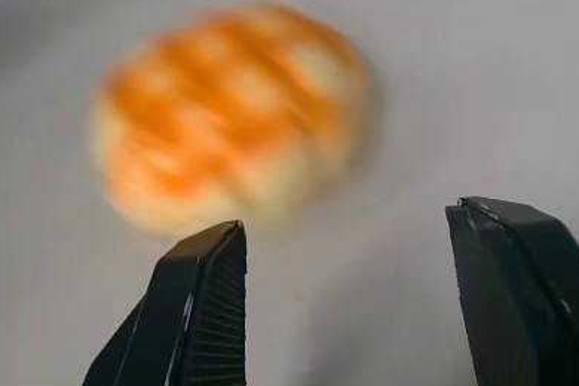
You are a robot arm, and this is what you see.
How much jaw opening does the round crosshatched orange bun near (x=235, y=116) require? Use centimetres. 9.1 centimetres
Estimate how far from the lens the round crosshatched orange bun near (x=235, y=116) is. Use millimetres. 170 millimetres
